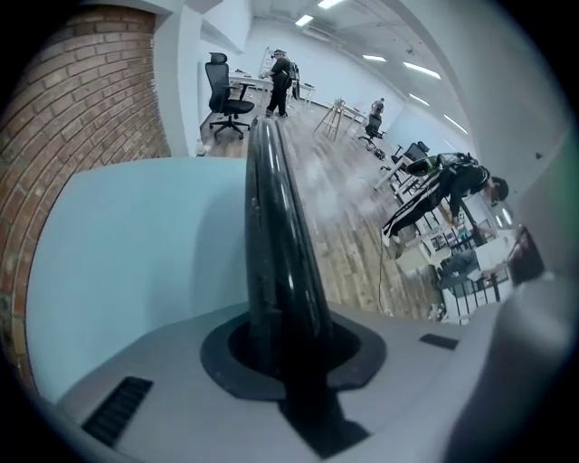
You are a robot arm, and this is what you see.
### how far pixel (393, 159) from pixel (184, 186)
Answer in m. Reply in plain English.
I get 3.83 metres.

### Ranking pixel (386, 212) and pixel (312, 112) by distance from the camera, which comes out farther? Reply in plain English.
That would be pixel (312, 112).

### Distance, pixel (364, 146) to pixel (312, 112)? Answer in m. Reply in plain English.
They're about 2.12 metres apart.

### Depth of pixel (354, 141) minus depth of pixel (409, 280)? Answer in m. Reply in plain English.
Around 1.97 metres deeper.

